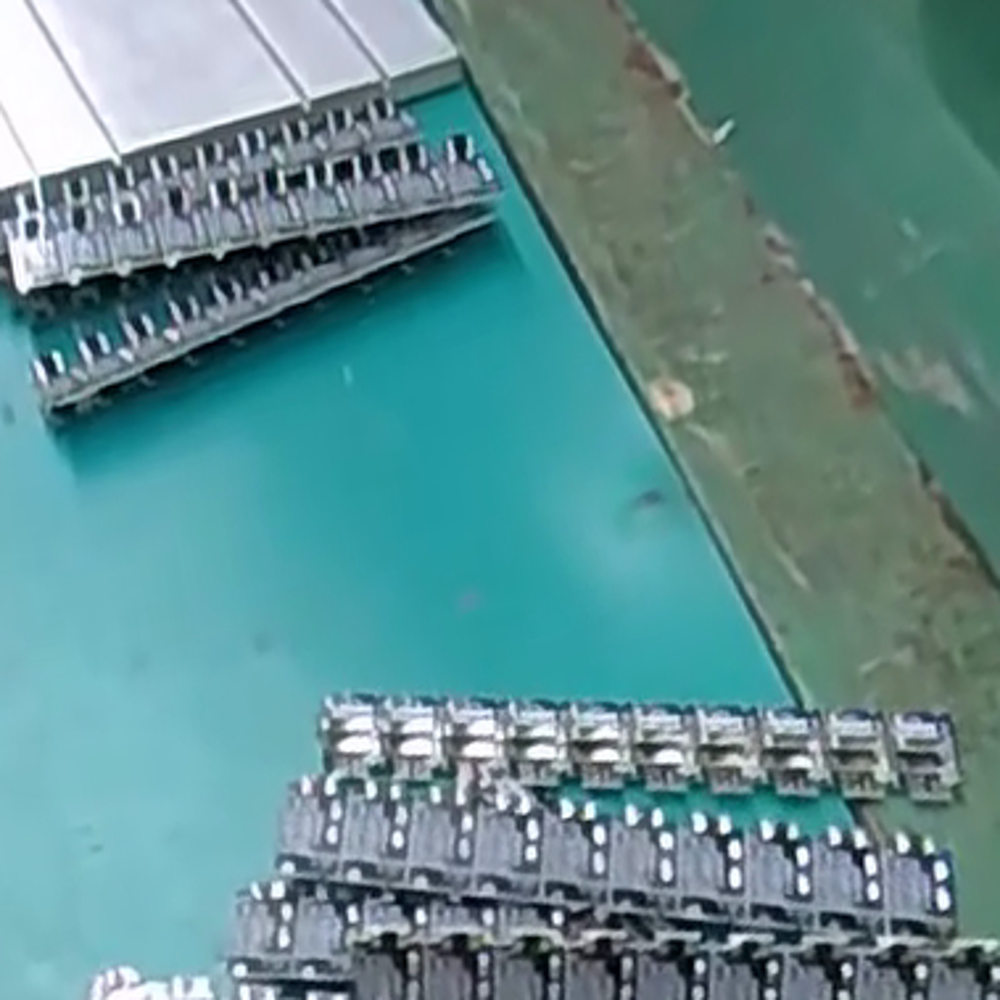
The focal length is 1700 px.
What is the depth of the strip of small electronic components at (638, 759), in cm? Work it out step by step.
Edge pixels: (319, 738), (958, 759)
True size ≈ 11.2 cm
Apparent size = √((958 − 319)² + (759 − 738)²) = 639 px
Depth = focal length × true size ÷ apparent size = 1700 × 11.2 ÷ 639 = 29.8 cm
